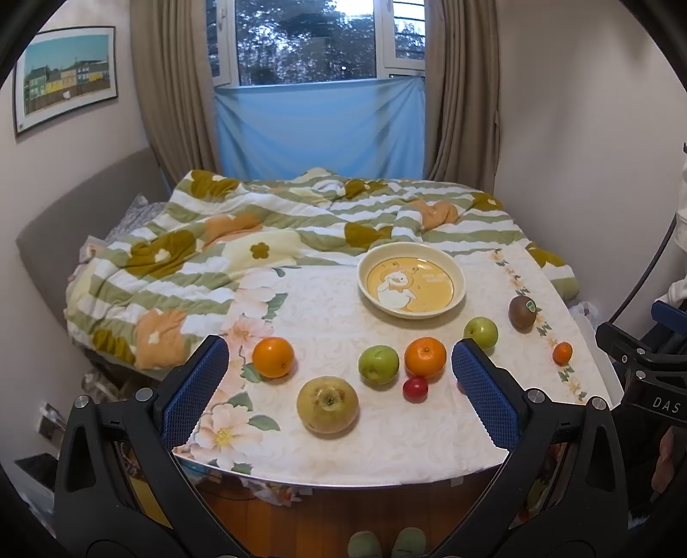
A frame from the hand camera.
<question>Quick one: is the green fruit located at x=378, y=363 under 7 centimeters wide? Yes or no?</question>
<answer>Yes</answer>
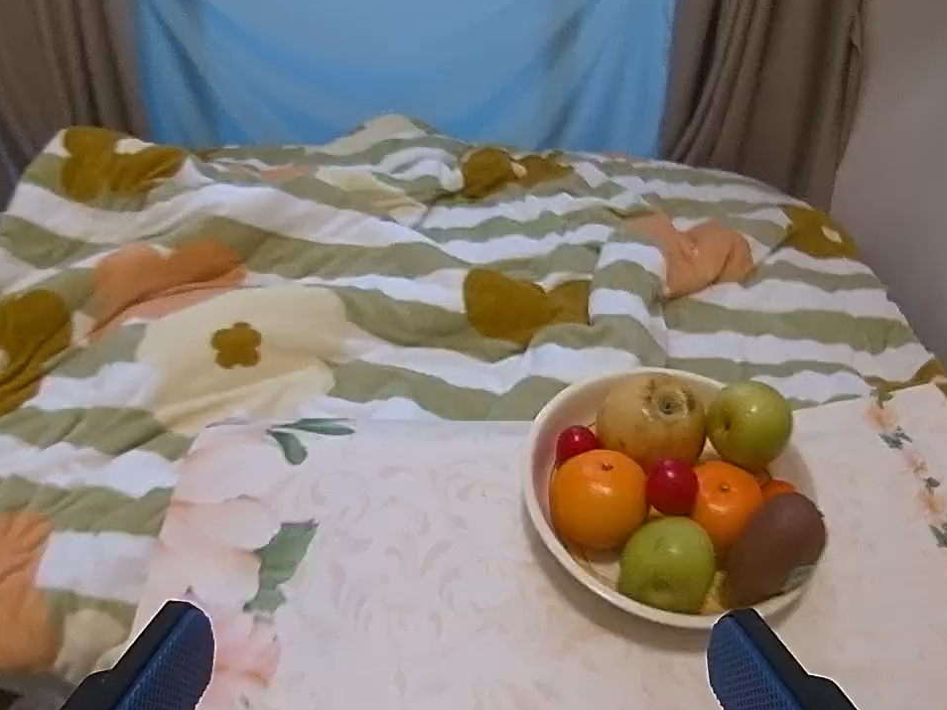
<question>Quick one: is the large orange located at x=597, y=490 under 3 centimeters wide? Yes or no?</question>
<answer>No</answer>
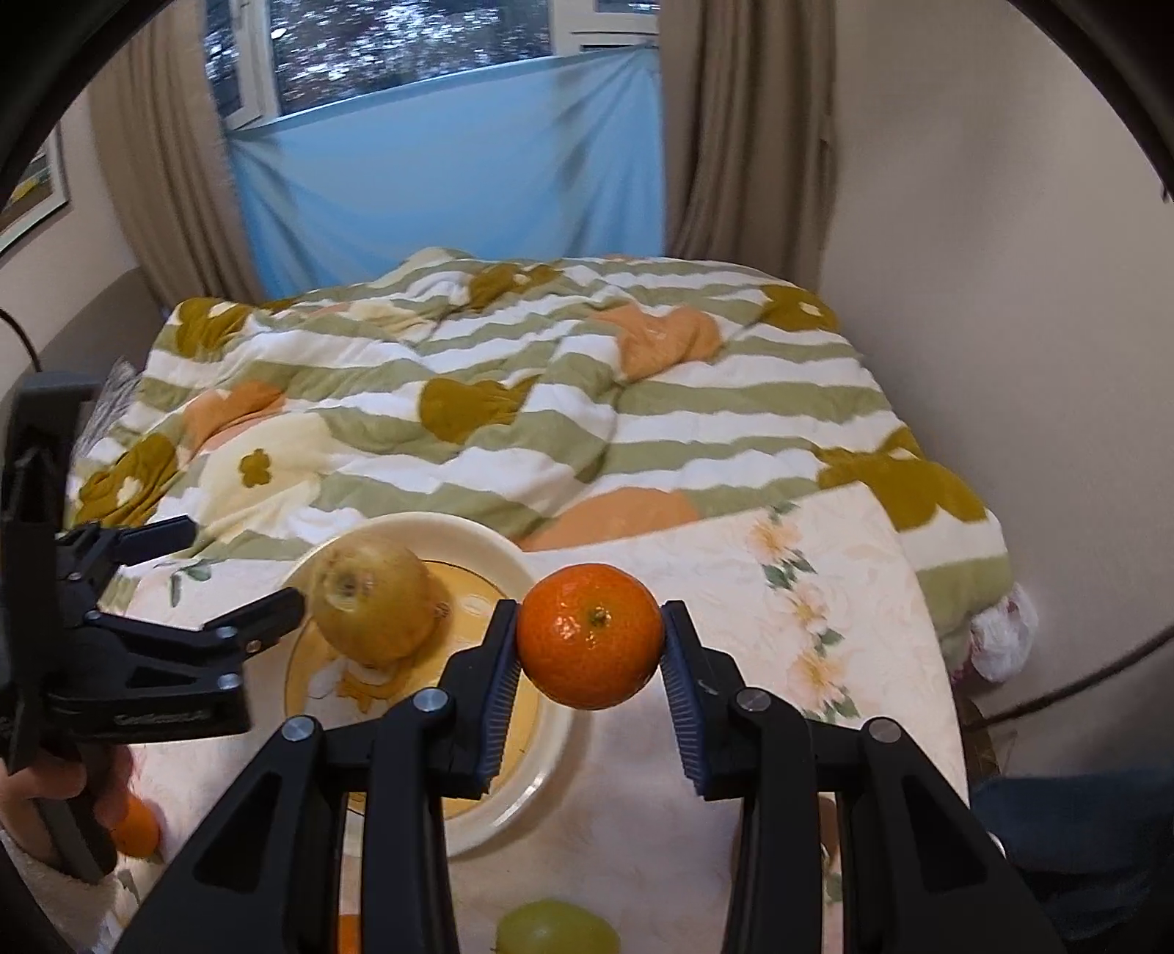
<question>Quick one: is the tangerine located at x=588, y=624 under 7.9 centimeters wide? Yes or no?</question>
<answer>Yes</answer>
